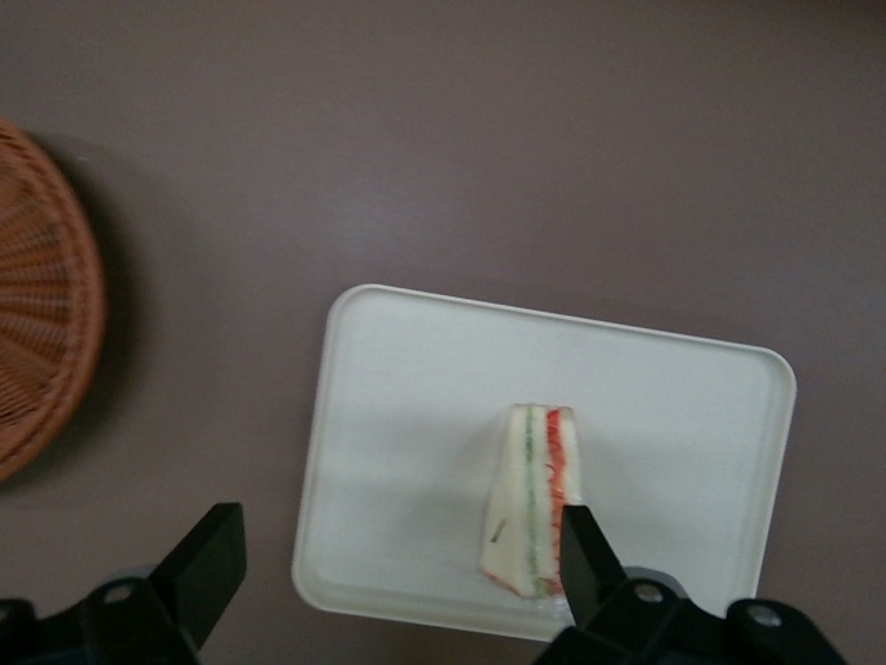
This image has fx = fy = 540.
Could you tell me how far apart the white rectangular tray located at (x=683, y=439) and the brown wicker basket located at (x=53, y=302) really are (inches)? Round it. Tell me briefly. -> That's roughly 20 inches.
